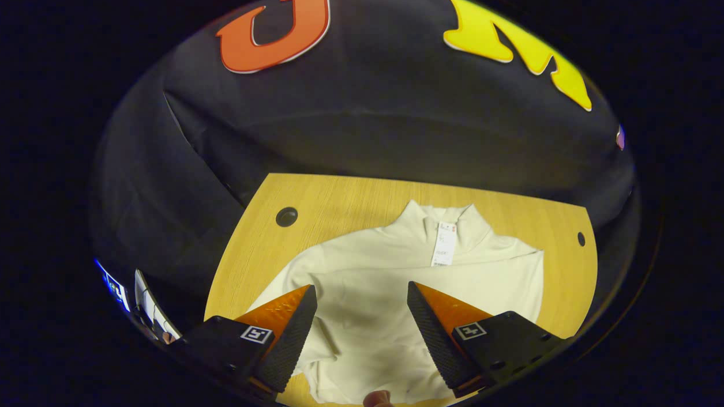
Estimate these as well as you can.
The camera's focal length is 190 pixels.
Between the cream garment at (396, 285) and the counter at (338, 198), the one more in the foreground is the cream garment.
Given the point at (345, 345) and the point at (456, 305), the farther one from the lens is the point at (345, 345).
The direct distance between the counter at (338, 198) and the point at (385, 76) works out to 31.6 cm.
